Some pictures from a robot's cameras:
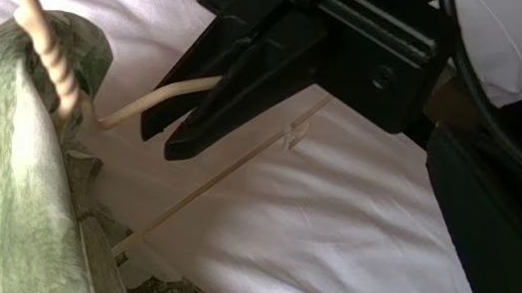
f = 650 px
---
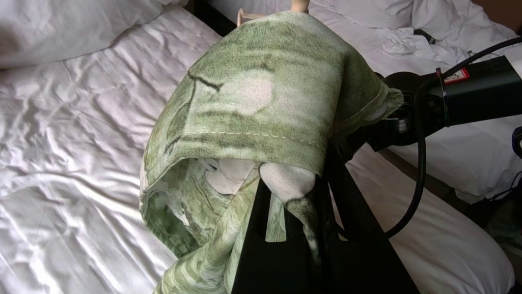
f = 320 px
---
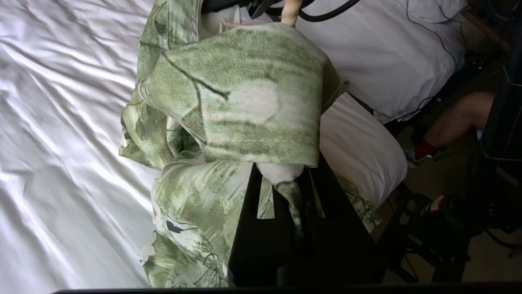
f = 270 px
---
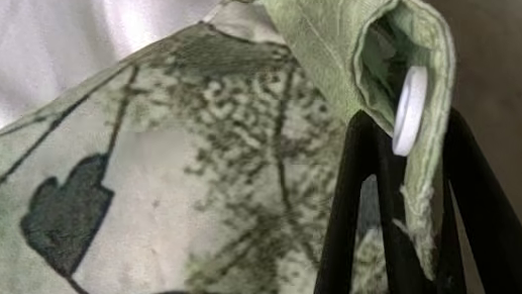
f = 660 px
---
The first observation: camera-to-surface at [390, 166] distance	56.4 centimeters.
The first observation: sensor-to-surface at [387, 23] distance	24.9 centimeters.
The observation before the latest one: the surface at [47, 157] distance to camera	37.4 centimeters.
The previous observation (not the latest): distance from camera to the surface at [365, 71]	111.5 centimeters.
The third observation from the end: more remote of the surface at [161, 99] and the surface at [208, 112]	The surface at [161, 99].
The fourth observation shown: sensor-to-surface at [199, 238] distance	13.2 centimeters.
